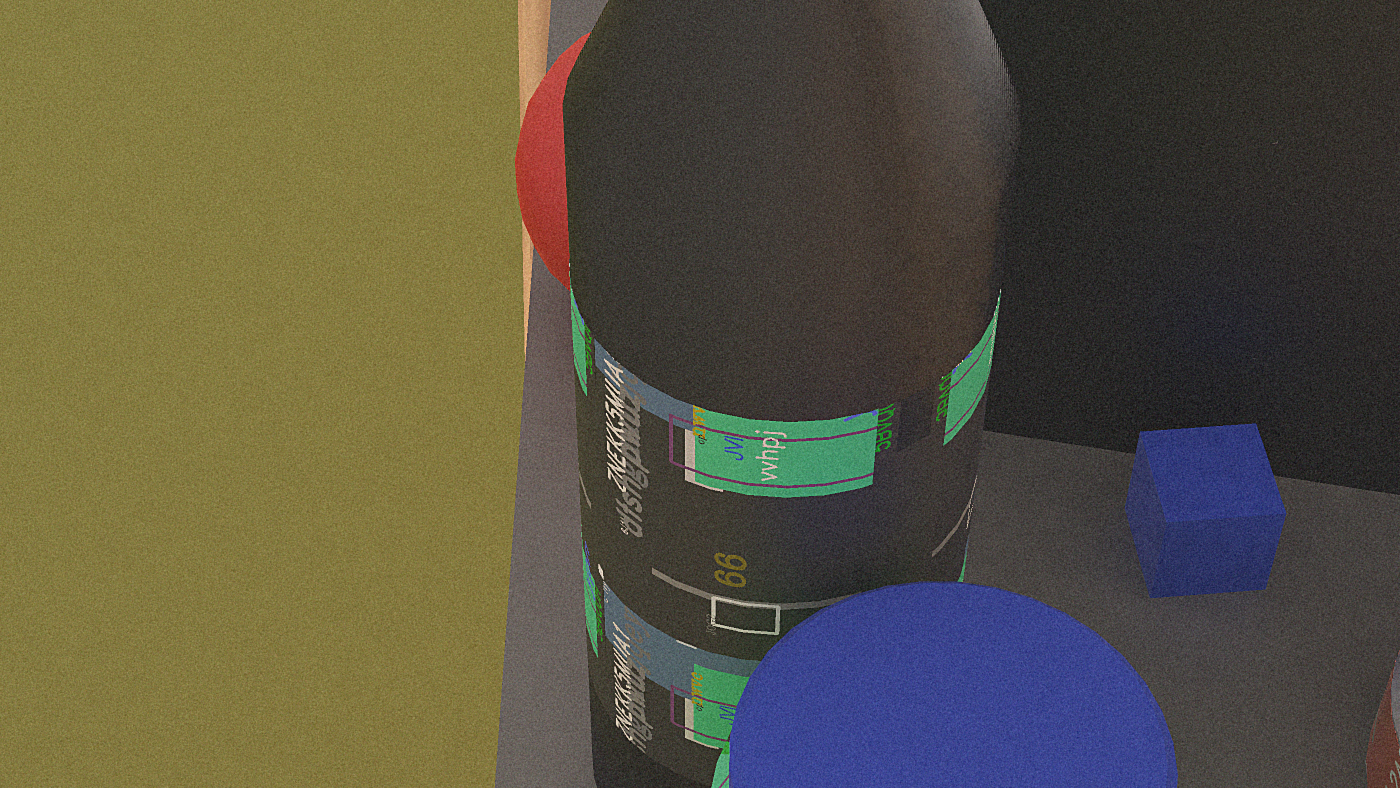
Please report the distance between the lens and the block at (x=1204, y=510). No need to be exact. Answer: 0.57 m
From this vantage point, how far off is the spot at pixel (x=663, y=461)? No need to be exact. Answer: 0.43 m
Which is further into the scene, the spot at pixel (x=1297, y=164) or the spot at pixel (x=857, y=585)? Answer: the spot at pixel (x=1297, y=164)
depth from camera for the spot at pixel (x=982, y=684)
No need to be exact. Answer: 0.43 m
